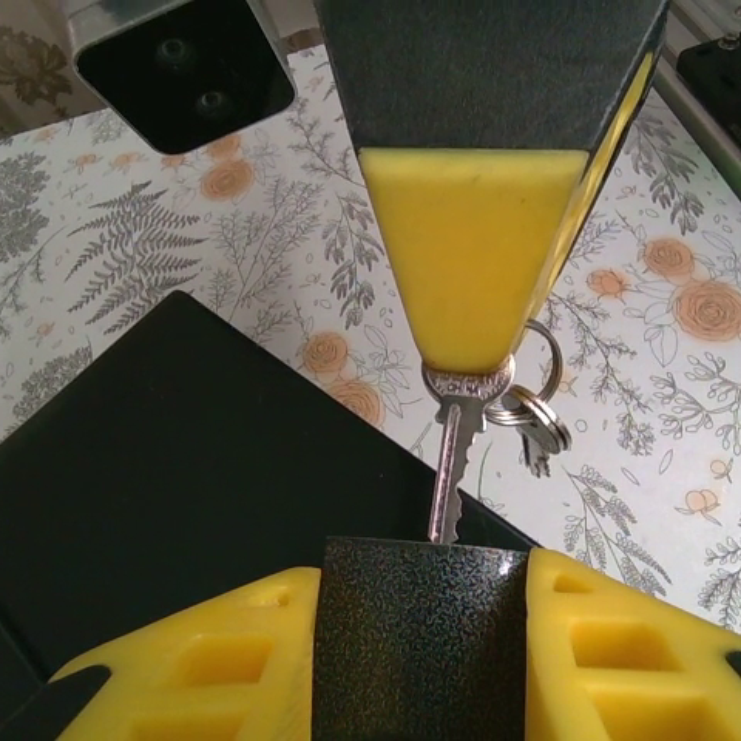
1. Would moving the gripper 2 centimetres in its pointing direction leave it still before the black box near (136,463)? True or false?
true
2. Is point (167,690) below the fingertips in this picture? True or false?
true
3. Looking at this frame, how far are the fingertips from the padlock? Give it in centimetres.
1.3 centimetres
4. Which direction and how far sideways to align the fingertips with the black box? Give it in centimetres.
5.6 centimetres to the left
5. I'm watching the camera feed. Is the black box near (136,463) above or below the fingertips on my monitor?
above
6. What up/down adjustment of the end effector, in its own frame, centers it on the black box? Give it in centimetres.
0.2 centimetres up
